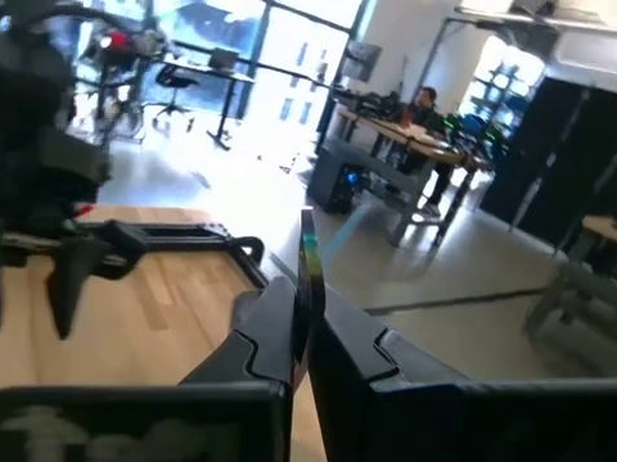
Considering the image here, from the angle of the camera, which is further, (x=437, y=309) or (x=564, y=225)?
(x=564, y=225)

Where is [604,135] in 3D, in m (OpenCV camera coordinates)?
(2.773, -0.903, 4.205)

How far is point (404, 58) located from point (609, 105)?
1.93 metres

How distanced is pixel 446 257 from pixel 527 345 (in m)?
1.11

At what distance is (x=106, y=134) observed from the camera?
3661 millimetres

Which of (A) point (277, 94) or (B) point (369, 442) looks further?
(A) point (277, 94)

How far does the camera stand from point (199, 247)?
2.570ft

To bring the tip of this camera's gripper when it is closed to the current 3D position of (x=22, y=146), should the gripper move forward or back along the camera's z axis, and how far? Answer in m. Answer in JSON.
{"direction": "forward", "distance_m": 0.201}

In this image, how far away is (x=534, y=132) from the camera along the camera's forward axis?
461.1cm

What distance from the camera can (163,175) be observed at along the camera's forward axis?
3350mm

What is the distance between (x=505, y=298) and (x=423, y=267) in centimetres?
64.1

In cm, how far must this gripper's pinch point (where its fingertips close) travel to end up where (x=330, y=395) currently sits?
3.0

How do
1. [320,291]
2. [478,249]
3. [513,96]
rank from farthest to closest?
[513,96] → [478,249] → [320,291]

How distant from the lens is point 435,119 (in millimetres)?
3817

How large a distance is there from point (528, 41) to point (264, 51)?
2.78 m

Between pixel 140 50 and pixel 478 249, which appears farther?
pixel 478 249

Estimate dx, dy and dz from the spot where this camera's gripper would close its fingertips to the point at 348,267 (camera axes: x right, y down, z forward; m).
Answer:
(0.272, 0.234, 2.841)

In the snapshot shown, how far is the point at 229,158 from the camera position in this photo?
14.259ft

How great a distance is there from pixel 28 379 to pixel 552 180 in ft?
16.41

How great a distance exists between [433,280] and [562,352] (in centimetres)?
89.2

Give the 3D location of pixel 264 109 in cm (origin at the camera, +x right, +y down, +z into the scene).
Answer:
(-53.5, -144.5, 496.0)

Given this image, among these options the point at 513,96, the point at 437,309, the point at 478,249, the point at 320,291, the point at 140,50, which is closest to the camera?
the point at 320,291

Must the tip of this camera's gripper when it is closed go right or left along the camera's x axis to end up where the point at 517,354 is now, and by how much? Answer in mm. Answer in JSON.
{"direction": "right", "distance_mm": 1233}

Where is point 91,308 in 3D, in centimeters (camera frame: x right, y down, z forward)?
(-29.9, 10.7, 55.2)

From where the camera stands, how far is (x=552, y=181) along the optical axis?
14.860 ft

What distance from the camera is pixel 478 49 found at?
4339 millimetres

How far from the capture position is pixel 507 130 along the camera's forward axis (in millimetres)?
4736
